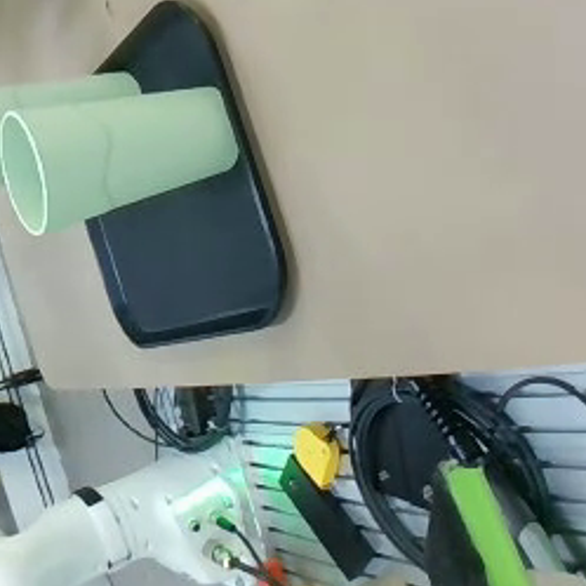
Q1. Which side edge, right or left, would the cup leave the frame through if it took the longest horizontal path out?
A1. right

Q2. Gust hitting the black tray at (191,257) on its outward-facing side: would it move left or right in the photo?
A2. right

